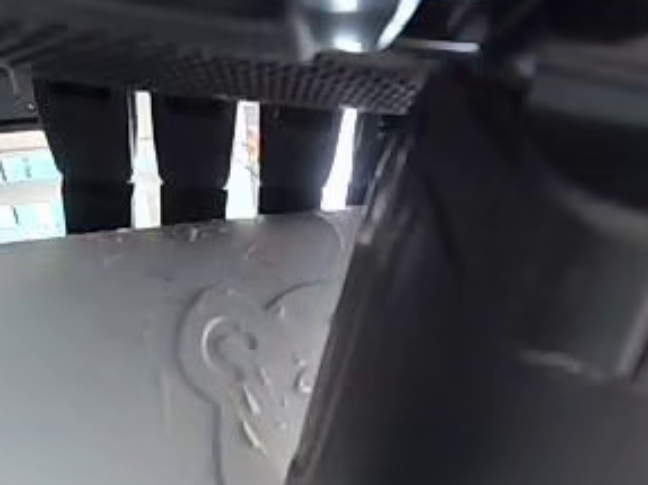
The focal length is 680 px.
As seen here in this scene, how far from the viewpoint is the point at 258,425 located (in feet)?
0.313

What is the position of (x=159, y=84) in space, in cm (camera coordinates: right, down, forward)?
(-2.1, -2.0, 8.9)

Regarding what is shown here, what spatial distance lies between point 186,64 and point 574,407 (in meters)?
0.056

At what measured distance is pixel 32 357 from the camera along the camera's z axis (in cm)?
9.0

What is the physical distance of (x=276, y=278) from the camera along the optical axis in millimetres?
105

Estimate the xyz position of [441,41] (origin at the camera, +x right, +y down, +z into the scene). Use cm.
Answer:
(1.1, -1.8, 6.4)

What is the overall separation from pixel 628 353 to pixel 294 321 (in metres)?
0.058

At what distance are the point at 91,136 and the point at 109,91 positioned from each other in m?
0.012

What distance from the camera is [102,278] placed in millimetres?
97

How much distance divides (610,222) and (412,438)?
0.079 ft

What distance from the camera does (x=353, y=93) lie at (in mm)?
95

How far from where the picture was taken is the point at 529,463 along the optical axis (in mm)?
56

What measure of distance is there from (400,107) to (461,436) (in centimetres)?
5.9

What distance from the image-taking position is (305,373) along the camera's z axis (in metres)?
0.099

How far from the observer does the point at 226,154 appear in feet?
0.427

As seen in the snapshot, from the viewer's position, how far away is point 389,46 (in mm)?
68

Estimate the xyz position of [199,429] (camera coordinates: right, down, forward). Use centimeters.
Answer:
(-1.7, 2.6, 9.3)
